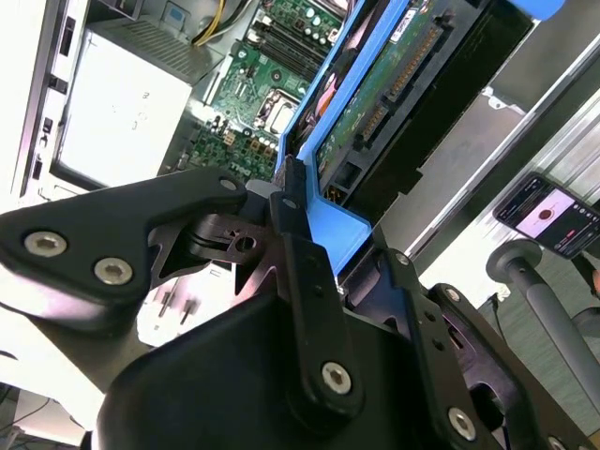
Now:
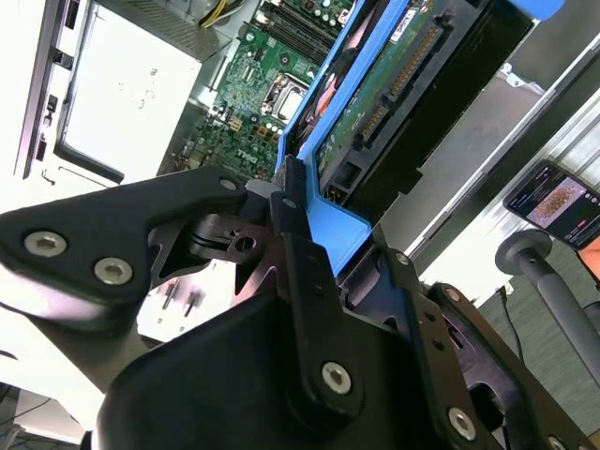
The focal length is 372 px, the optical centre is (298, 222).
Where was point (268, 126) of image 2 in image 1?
[261, 140]
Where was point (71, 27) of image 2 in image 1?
[66, 54]
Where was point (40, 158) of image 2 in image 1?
[36, 177]
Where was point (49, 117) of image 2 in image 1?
[44, 139]
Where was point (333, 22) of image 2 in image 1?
[323, 41]
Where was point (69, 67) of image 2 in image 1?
[64, 92]
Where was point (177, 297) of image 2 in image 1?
[173, 305]
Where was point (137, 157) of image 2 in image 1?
[130, 175]
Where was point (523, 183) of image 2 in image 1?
[512, 194]
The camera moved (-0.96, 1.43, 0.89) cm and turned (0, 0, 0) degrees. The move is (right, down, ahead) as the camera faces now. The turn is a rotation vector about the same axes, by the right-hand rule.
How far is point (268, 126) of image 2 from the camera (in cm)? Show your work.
Same point in image 1: (261, 140)
Lens distortion: small
With the camera's turn undone = (261, 140) rotated by (0, 0, 0) degrees = (261, 140)
Disparity in y = 140 − 126 = 14 px
Pixels from centre = 140 − 222 = -82 px
Depth = (focal length × move down − pixels from centre × move ahead) ÷ disparity = (372 × 1.43 − (-82) × 0.89) ÷ 14 = (531.96 − (-72.98)) ÷ 14 = 604.94 ÷ 14 = 43.2 cm
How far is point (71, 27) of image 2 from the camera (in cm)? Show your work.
Same point in image 1: (66, 54)
Lens distortion: small
With the camera's turn undone = (66, 54) rotated by (0, 0, 0) degrees = (66, 54)
Disparity in y = 54 − 27 = 27 px
Pixels from centre = 54 − 222 = -168 px
Depth = (focal length × move down − pixels from centre × move ahead) ÷ disparity = (372 × 1.43 − (-168) × 0.89) ÷ 27 = (531.96 − (-149.52)) ÷ 27 = 681.48 ÷ 27 = 25.2 cm
